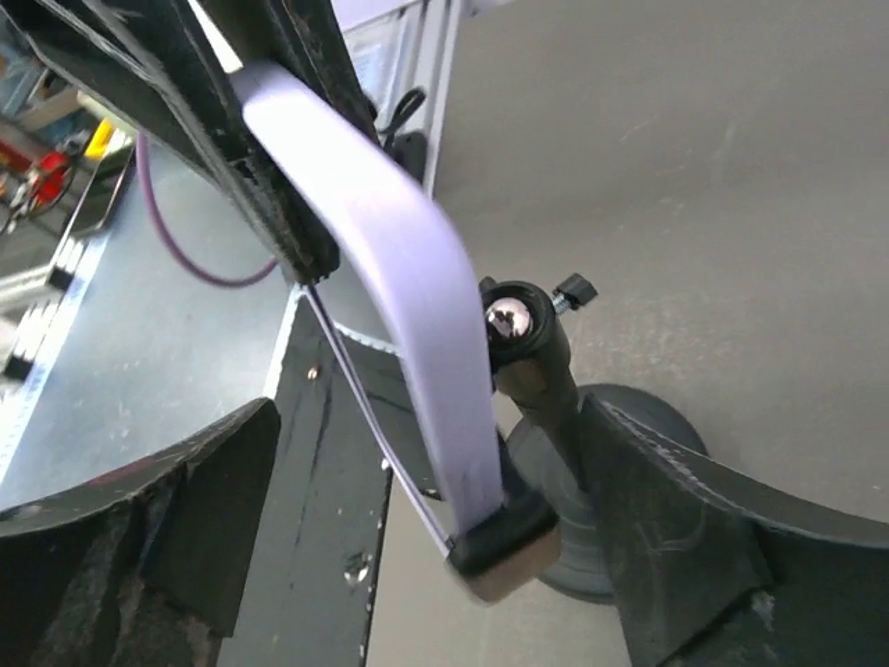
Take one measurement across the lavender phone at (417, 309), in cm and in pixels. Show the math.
True size ≈ 7.7 cm
Edge pixels: (304, 85), (499, 472)
Size in pixels = √((499 - 304)² + (472 - 85)²) = 433 px
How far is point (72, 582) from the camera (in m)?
0.064
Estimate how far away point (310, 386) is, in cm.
41.3
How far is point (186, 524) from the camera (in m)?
0.093
